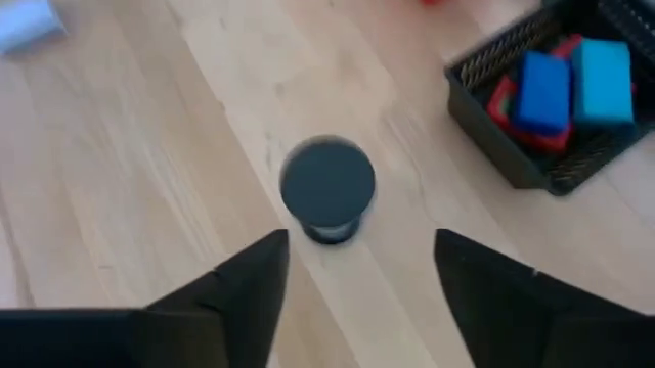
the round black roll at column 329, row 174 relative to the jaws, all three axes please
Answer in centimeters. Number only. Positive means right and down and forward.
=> [-1.1, -0.4, 5.7]
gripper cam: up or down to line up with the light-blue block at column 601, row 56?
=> up
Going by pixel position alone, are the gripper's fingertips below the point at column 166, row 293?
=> no
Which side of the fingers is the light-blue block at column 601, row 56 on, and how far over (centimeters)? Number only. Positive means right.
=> 19.0
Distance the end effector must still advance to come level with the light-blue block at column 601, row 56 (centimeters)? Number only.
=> 16.5
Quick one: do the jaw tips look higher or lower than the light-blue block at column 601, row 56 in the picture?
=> lower
